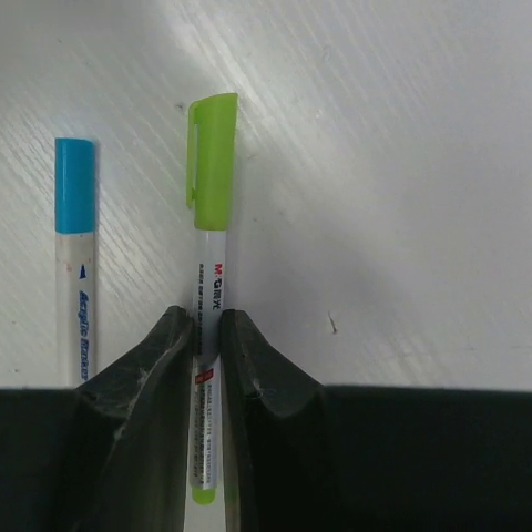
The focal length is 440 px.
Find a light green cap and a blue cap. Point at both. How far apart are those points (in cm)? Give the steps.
Light green cap: at (212, 150), depth ≈ 13.1 cm
Blue cap: at (74, 183), depth ≈ 13.9 cm
Offset in the image plane ≈ 4.5 cm
Depth offset = 13.9 − 13.1 = 0.8 cm
Total distance = √(offset in the image plane² + depth offset²) = √(4.5² + 0.8²) = 4.6 cm
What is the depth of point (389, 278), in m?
0.149
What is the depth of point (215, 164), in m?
0.131
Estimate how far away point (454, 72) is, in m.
0.135
